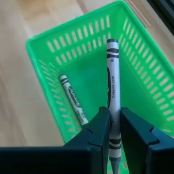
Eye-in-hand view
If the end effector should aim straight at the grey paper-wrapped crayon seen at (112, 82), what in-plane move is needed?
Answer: 3 mm to the left, 22 mm up
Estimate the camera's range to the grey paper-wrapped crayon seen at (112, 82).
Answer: about 104 mm
